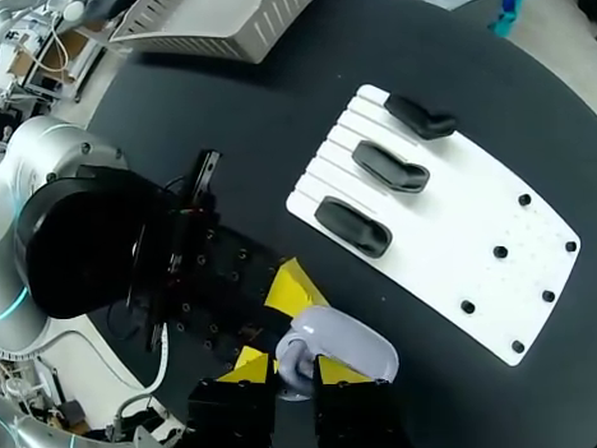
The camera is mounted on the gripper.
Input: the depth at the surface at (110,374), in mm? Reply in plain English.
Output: From the lens, the surface at (110,374) is about 1352 mm away.
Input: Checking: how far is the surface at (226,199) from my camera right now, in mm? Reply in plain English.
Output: The depth of the surface at (226,199) is 295 mm.
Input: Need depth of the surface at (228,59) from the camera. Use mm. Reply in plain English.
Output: The distance between the lens and the surface at (228,59) is 315 mm.
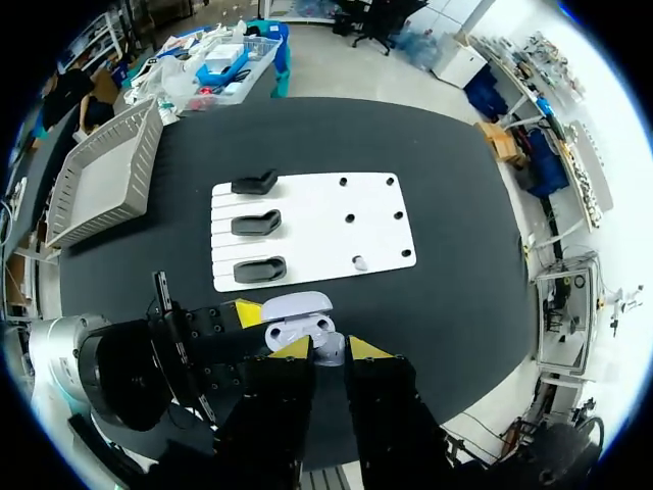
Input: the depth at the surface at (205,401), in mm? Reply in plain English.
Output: From the lens, the surface at (205,401) is about 129 mm away.
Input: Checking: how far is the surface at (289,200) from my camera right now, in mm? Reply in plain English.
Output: The depth of the surface at (289,200) is 299 mm.
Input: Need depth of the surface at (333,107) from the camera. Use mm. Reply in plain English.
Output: The distance between the lens and the surface at (333,107) is 355 mm.
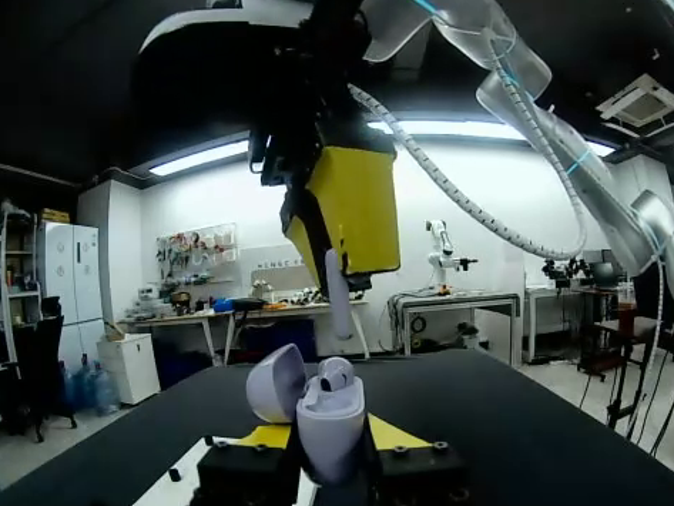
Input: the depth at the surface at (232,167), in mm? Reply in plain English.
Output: From the lens, the surface at (232,167) is about 3411 mm away.
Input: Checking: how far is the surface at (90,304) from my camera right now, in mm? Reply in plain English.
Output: The depth of the surface at (90,304) is 2488 mm.
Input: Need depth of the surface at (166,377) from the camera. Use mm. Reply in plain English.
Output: The distance between the lens and the surface at (166,377) is 2459 mm.
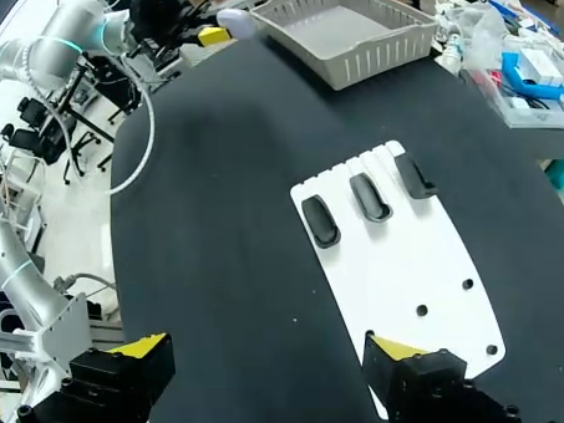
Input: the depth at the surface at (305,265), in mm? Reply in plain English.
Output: From the lens, the surface at (305,265) is about 302 mm away.
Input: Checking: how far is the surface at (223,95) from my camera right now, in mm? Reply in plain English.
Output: The depth of the surface at (223,95) is 486 mm.
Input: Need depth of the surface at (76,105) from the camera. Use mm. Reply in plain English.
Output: The distance between the lens and the surface at (76,105) is 3152 mm.
